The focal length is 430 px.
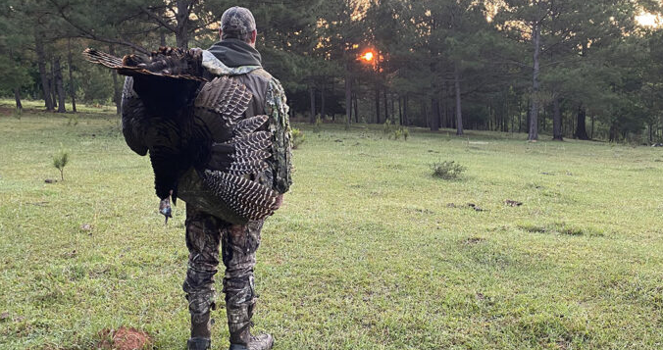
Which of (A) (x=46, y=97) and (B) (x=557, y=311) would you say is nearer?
(B) (x=557, y=311)

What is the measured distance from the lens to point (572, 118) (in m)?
40.7

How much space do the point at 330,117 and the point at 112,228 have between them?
36372mm

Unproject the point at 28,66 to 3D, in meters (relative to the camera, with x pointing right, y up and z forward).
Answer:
(-21.03, 7.57, 30.52)

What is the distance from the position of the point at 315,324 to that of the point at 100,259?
2.09 metres

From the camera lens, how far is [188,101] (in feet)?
5.79

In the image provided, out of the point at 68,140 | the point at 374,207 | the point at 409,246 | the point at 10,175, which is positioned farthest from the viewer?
the point at 68,140

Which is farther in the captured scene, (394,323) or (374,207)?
(374,207)

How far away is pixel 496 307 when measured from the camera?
286 centimetres

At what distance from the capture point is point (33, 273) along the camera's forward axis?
3309 millimetres

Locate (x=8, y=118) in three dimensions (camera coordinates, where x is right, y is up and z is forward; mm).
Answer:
(-14597, 2568, 19831)

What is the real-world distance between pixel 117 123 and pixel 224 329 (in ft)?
65.7

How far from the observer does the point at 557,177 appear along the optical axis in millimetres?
8490

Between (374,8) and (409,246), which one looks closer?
(409,246)

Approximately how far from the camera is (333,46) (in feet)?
87.4

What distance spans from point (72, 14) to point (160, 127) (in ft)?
46.3

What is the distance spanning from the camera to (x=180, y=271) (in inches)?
136

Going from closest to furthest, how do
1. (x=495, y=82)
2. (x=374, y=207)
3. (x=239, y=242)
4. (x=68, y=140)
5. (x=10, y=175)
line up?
(x=239, y=242)
(x=374, y=207)
(x=10, y=175)
(x=68, y=140)
(x=495, y=82)

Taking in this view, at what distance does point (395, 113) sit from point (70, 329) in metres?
51.1

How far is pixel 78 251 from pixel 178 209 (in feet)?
5.39

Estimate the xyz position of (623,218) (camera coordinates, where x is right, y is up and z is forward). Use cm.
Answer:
(363, -54, 521)

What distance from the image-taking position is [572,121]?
40.6 meters

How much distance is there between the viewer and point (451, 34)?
23.4 metres
